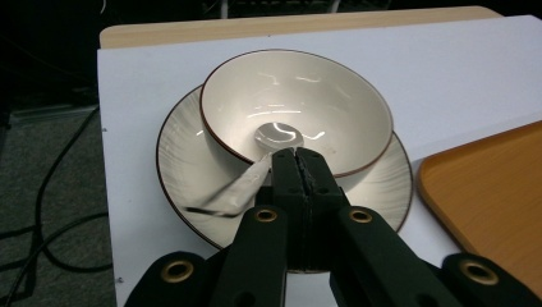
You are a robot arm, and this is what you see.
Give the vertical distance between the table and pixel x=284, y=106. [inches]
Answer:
1.6 in
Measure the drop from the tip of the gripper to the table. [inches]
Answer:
3.6 in
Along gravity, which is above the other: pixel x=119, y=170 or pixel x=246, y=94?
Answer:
pixel x=246, y=94
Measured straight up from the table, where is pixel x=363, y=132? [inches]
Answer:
2.2 in
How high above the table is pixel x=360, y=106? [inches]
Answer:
2.6 in
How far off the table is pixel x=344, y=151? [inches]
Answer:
1.4 in
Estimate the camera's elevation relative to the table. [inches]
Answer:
7.1 in
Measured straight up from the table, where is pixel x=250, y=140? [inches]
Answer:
1.2 in
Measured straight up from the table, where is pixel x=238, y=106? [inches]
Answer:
1.9 in
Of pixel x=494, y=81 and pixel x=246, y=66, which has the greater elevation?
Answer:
pixel x=246, y=66
